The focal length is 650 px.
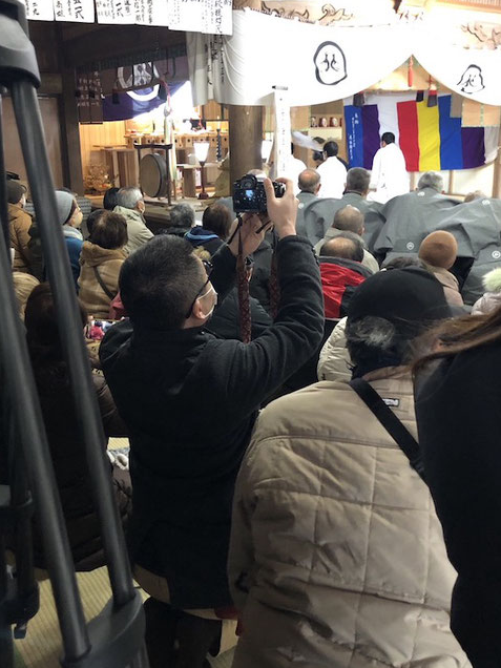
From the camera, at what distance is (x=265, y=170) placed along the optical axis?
663 centimetres

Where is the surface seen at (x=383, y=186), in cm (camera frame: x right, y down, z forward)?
(193, -213, 926)

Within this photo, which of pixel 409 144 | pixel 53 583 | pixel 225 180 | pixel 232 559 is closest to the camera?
pixel 53 583

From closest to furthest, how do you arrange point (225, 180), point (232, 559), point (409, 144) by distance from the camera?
point (232, 559) → point (225, 180) → point (409, 144)

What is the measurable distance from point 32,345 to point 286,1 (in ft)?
18.5

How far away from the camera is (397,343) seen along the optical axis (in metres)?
1.47

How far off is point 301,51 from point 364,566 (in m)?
5.76

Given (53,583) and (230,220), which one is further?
(230,220)

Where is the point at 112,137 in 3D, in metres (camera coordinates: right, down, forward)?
(-2.72, -3.90, 12.68)

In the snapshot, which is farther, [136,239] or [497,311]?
[136,239]

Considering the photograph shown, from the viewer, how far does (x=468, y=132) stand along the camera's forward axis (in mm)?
9717

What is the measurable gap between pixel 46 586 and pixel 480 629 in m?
2.15

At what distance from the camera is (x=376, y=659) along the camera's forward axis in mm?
1364

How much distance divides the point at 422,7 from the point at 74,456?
6.92m

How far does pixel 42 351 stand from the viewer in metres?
2.06

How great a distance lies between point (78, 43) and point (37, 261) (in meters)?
6.38

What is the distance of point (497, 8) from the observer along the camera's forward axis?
8065 millimetres

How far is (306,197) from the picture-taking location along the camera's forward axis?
6492 mm

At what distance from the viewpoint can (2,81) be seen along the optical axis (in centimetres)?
59

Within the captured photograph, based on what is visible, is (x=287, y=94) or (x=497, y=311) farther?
(x=287, y=94)

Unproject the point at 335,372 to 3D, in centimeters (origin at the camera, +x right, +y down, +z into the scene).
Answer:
(28, 13, 213)

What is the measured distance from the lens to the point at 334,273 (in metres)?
3.57

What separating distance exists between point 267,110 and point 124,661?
28.7ft
